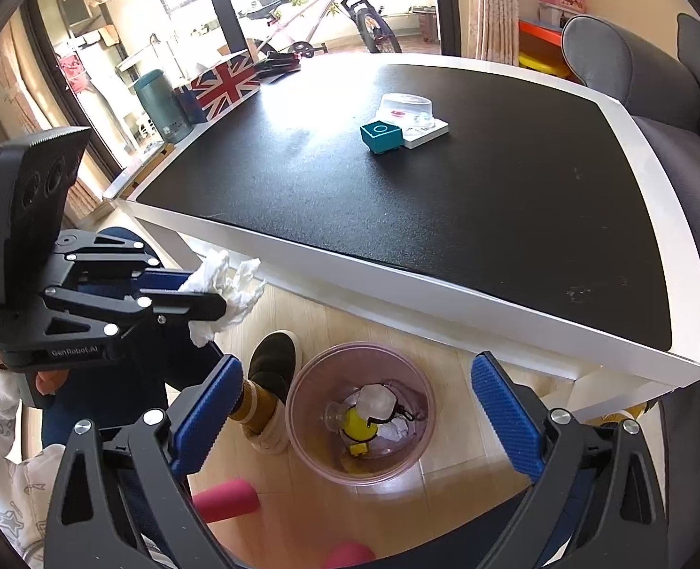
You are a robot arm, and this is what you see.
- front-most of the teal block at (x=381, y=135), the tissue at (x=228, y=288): the tissue
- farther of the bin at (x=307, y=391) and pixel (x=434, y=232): the bin at (x=307, y=391)
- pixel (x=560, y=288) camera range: 154 mm
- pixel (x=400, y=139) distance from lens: 248 mm
